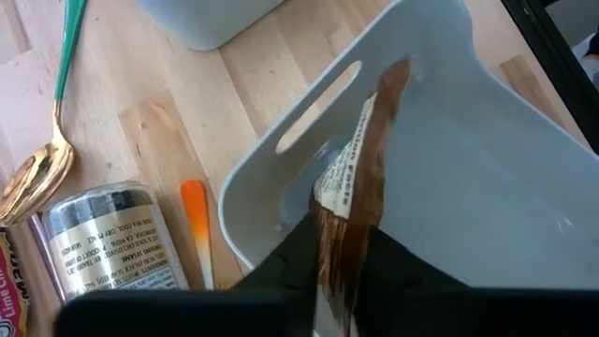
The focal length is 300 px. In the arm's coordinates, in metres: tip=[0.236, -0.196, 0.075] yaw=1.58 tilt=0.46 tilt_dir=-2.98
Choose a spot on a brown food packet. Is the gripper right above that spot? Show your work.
Brown food packet: at (360, 178)
Going straight down, the gripper lands at: (328, 215)
Error right in the image ≈ 0.008 m
Error up in the image ≈ 0.014 m
Image right, in the arm's axes = (cos(yaw), sin(yaw)) = (cos(1.58), sin(1.58)) = (-0.009, 1.000)
Image up, in the arm's axes = (-sin(yaw), cos(yaw)) = (-1.000, -0.009)
Move = error right × image right + error up × image up = 0.008 × (-0.009, 1.000) + 0.014 × (-1.000, -0.009) = (-0.014, 0.008) m
Goal = tip + move = (0.236, -0.196) + (-0.014, 0.008) = (0.222, -0.188) m
Length of the move = √((-0.014)² + 0.008²) = 0.016 m
Lined up (within 0.02 m)? 0.016 < 0.02, so yes
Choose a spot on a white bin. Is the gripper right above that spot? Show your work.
White bin: at (468, 178)
Going straight down, the gripper lands at: (328, 215)
Error right in the image ≈ 0.087 m
Error up in the image ≈ 0.022 m
Image right, in the arm's axes = (cos(yaw), sin(yaw)) = (cos(1.58), sin(1.58)) = (-0.009, 1.000)
Image up, in the arm's axes = (-sin(yaw), cos(yaw)) = (-1.000, -0.009)
Move = error right × image right + error up × image up = 0.087 × (-0.009, 1.000) + 0.022 × (-1.000, -0.009) = (-0.023, 0.087) m
Goal = tip + move = (0.236, -0.196) + (-0.023, 0.087) = (0.213, -0.109) m
Length of the move = √((-0.023)² + 0.087²) = 0.090 m
Lined up (within 0.02 m)? 0.090 ≥ 0.02, so no
